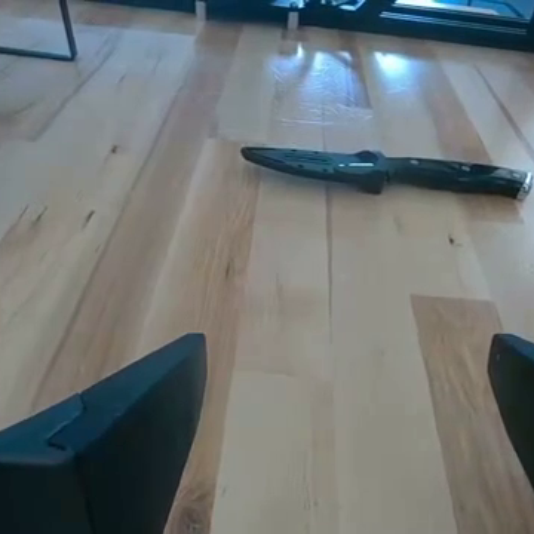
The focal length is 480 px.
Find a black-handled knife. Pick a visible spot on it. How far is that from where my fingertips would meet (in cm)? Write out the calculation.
Where the fingertips would meet: at (357, 356), depth ≈ 11.0 cm
Black-handled knife: at (364, 169), depth ≈ 31.7 cm
Forward = object depth − fingertip depth = 31.7 − 11.0 = 20.7 cm
Right of the fingertips ≈ 2.3 cm
Down from the fingertips ≈ -8.6 cm
Straight-line distance = √(forward² + right² + down²) = √(20.7² + 2.3² + (-8.6)²) = 22.5 cm
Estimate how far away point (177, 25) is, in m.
0.523
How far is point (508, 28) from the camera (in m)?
0.590
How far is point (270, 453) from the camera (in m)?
0.184
